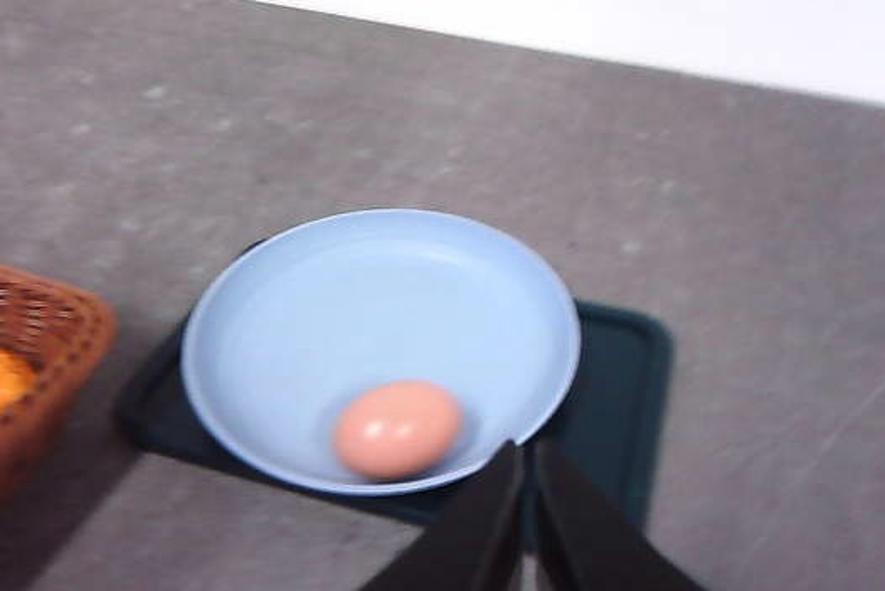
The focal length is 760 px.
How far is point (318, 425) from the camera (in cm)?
38.1
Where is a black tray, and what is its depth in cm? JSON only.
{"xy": [606, 423], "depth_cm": 40.1}
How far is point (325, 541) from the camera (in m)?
0.344
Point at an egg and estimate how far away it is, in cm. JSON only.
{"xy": [404, 423], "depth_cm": 33.9}
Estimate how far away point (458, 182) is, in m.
0.568
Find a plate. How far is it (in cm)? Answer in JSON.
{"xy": [352, 302], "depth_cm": 44.5}
